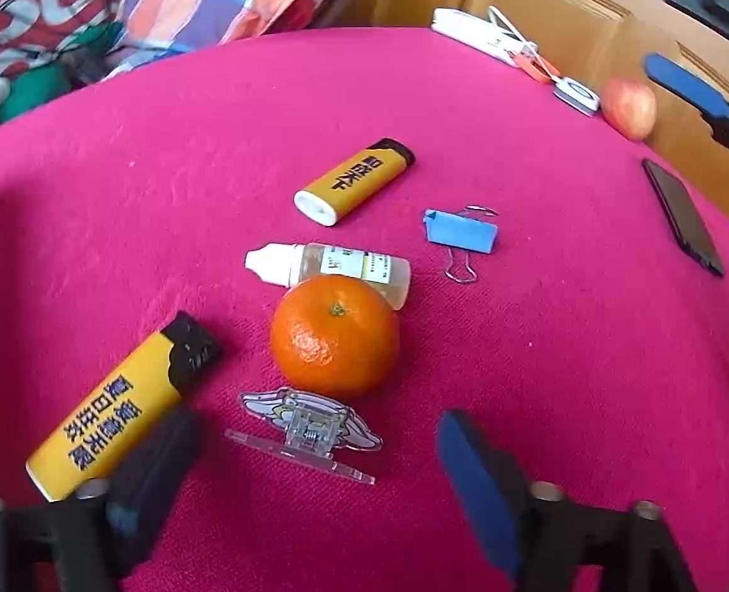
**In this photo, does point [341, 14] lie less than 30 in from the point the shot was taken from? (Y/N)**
Y

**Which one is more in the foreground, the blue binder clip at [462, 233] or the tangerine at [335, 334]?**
The tangerine is nearer the lens.

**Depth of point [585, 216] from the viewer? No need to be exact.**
It's roughly 25 cm from the lens.

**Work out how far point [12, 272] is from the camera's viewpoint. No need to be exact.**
I'd say 13 cm.

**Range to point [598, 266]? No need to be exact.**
21 cm or so.

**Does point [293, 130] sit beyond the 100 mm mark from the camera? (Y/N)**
Y

